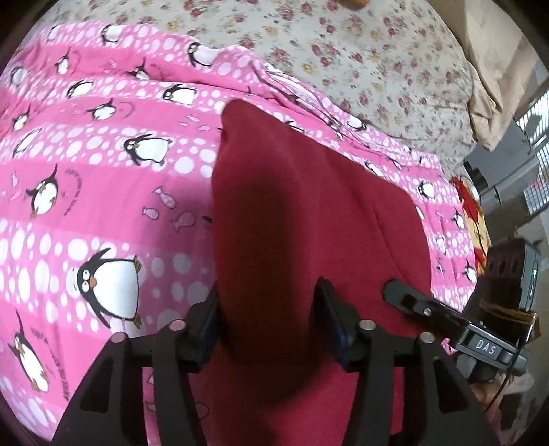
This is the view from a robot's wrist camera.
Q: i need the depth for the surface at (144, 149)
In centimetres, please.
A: ~16.7 cm
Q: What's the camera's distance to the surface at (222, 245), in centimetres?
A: ~10.6 cm
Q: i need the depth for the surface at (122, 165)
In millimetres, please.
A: ~148 mm
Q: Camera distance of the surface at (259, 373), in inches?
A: ~3.3 in
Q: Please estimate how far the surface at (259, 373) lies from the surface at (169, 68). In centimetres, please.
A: ~38.1 cm
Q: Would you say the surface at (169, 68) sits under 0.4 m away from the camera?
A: yes
